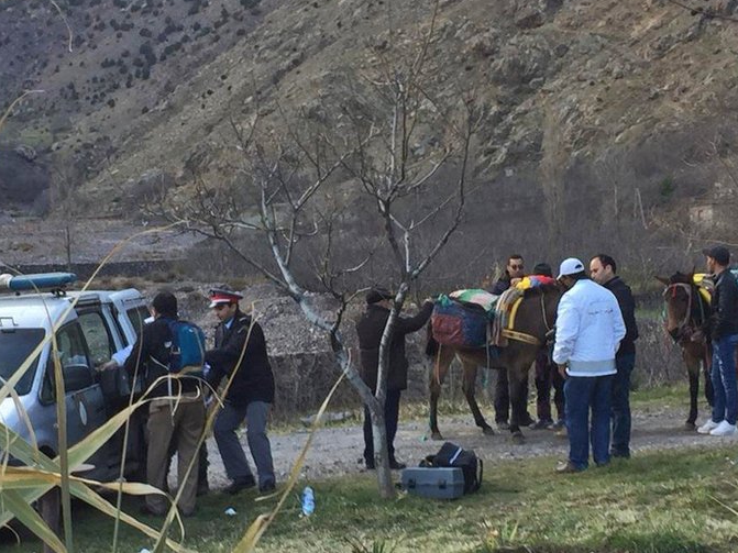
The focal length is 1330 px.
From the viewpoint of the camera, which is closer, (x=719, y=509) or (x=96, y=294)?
(x=719, y=509)

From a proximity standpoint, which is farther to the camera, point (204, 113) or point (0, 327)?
point (204, 113)

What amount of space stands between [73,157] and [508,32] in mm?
27285

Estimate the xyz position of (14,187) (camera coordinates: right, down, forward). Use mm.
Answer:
(-19428, -4889, 72529)

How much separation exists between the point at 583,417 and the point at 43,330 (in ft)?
14.3

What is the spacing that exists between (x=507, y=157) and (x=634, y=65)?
648cm

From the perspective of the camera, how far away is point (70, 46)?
186 cm

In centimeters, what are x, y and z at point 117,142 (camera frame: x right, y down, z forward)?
(-1473, -785, 7752)

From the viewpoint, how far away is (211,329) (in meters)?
33.4

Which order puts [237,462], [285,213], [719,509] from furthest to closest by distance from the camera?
[285,213]
[237,462]
[719,509]

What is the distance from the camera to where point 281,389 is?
22.7 m

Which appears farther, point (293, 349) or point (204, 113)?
point (204, 113)

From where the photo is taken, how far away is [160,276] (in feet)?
152

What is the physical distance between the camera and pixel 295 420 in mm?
19542

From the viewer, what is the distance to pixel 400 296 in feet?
32.8

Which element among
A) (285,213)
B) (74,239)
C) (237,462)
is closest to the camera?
(237,462)

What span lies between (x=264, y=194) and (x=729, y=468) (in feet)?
13.8

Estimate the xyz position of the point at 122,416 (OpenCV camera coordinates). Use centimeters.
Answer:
(-31, 18, 169)

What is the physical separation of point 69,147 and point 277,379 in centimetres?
5754

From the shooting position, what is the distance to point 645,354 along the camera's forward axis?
69.6 feet

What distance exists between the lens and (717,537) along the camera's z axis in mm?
7817

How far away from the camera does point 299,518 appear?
9.74 metres

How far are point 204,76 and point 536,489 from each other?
7081cm
